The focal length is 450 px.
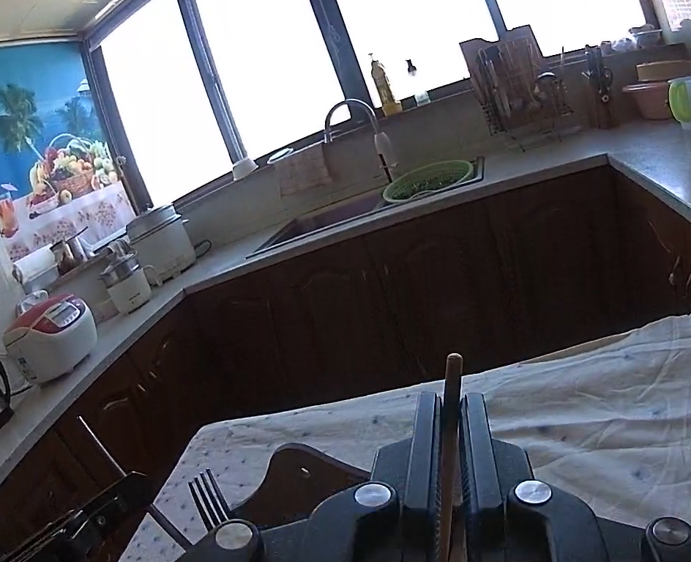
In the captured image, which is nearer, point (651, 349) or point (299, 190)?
point (651, 349)

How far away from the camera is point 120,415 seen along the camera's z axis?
3.775ft

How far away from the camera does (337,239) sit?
1297 millimetres

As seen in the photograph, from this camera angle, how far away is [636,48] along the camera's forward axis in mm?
1239

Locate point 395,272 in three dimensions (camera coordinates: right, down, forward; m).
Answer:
(0.143, -0.023, 1.287)

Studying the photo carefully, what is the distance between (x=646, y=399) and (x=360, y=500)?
0.372 meters

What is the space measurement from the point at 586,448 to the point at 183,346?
4.497 ft

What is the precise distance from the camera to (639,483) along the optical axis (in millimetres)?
262

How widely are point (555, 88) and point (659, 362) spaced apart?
1.191 meters

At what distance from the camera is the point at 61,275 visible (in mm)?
1612

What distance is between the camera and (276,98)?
6.366 feet

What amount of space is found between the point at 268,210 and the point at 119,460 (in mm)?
1205

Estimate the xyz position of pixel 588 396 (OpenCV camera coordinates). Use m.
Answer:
(0.225, 0.111, 0.372)

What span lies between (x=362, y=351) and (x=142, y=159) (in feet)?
5.544

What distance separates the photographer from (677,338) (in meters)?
0.368

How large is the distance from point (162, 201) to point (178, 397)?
1.310 metres

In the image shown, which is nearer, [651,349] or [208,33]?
[651,349]

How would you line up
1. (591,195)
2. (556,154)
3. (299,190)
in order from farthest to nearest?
1. (299,190)
2. (556,154)
3. (591,195)

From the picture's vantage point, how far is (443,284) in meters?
1.259

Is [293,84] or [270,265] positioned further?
[293,84]

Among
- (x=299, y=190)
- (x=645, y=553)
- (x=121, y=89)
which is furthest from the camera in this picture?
(x=121, y=89)

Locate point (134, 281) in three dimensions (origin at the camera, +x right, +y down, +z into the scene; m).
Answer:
(-0.799, 0.000, 1.563)

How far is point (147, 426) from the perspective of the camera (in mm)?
1228
